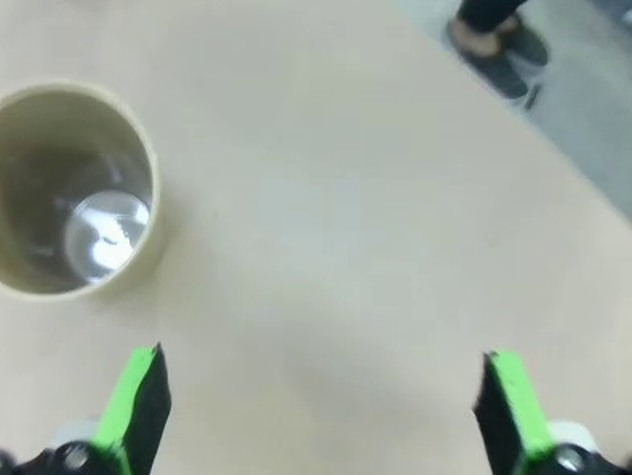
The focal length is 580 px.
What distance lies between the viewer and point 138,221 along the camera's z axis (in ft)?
1.190

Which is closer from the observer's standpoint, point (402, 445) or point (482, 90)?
point (402, 445)

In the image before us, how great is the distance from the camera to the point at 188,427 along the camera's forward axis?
35.7 cm

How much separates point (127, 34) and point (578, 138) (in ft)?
4.599

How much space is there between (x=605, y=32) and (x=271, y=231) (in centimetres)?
161.0

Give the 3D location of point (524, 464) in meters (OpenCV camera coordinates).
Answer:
(0.038, 0.041, 0.095)

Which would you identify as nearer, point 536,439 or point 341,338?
point 536,439

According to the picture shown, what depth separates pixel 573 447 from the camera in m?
0.093

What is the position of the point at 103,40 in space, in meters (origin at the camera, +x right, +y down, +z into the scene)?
(-0.149, -0.137, 0.369)

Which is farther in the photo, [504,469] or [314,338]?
[314,338]

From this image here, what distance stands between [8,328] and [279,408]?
0.612 feet

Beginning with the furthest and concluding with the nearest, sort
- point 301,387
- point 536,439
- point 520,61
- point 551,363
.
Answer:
1. point 520,61
2. point 551,363
3. point 301,387
4. point 536,439

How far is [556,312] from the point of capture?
1.358 ft

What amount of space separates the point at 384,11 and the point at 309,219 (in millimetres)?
170

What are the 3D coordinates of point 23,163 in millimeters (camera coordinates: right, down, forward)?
(-143, -35, 255)

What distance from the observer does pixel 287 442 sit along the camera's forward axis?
0.368 meters

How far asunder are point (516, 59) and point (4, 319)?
1415 mm

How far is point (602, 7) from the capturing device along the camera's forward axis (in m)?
1.558

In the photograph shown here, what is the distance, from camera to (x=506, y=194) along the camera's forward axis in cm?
41.5

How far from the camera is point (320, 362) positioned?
377mm

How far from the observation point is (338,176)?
392mm

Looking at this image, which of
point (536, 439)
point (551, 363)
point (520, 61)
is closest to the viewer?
point (536, 439)

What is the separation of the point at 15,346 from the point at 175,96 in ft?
0.657
